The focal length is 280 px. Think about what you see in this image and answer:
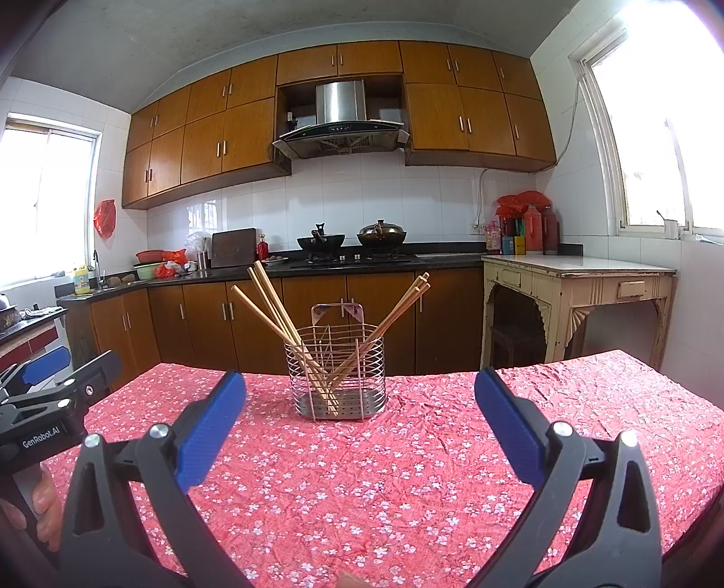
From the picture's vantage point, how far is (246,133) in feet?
5.042

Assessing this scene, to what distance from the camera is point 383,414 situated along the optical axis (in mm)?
396

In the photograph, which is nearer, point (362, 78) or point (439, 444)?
point (439, 444)

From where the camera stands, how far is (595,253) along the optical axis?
47.85 inches

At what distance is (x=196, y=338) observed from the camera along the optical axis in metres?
1.606

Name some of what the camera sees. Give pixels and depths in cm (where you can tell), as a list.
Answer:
- table (407,489): 24.5 cm
- stove (353,258)
- wire basket (335,376)

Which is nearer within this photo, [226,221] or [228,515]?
[228,515]

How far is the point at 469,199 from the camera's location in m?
1.882

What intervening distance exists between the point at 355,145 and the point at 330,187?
373mm

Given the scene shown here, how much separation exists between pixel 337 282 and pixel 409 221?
2.641ft

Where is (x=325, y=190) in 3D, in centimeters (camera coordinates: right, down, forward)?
(-26.6, -76.7, 193.4)

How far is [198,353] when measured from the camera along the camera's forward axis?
5.345ft

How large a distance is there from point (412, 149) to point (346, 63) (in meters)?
0.811

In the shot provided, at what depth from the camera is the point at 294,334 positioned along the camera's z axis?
40.9cm

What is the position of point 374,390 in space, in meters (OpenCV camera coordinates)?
(0.022, 0.160, 0.446)

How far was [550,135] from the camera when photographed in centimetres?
140.9

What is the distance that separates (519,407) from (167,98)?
2.805m

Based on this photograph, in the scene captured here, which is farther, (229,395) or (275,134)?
(275,134)
